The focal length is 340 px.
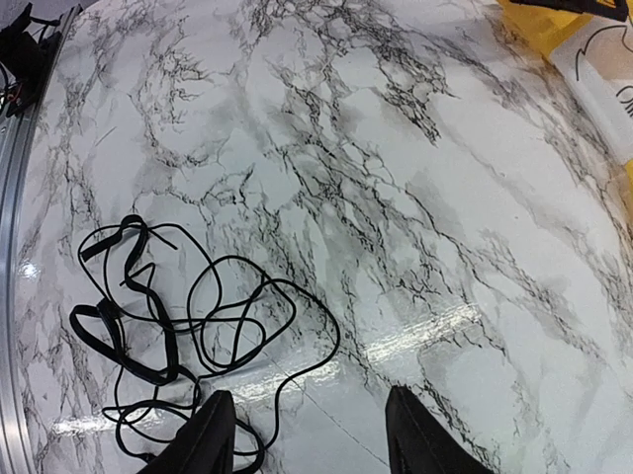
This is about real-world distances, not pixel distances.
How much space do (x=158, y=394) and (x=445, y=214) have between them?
0.716ft

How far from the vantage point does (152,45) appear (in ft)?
1.090

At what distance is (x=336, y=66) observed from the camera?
0.273m

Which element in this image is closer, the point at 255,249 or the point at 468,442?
the point at 468,442

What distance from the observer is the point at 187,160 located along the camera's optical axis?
0.829ft

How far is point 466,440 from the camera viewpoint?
0.513 feet

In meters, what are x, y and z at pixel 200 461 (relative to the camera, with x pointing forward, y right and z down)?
(0.062, -0.024, 0.051)

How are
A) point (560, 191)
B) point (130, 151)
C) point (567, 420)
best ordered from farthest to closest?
point (130, 151)
point (560, 191)
point (567, 420)

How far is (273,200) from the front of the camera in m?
0.229

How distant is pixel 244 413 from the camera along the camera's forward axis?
179 millimetres

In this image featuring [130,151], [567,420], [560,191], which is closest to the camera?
[567,420]

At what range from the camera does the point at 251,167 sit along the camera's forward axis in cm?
24.2

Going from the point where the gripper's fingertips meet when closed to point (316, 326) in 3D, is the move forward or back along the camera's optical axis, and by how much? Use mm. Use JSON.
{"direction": "forward", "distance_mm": 100}

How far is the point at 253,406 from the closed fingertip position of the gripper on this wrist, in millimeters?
104

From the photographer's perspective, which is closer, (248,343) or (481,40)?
(248,343)

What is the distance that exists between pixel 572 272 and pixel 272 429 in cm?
21.7

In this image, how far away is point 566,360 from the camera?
0.163 m

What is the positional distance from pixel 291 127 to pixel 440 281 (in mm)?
154

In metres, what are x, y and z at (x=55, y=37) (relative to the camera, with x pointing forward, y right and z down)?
(0.408, -0.438, -0.343)

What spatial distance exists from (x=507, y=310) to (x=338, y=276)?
0.108 metres

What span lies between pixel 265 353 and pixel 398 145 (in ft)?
0.545

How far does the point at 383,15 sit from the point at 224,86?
0.182m

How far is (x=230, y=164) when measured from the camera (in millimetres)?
245

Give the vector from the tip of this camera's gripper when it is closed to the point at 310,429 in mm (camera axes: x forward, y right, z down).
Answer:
(78, 0, 58)

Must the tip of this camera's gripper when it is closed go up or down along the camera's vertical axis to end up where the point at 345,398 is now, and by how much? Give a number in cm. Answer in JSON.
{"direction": "down", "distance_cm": 4.0}

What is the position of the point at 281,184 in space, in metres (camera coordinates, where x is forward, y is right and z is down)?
(0.233, -0.019, -0.035)

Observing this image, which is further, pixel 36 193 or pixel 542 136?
pixel 36 193
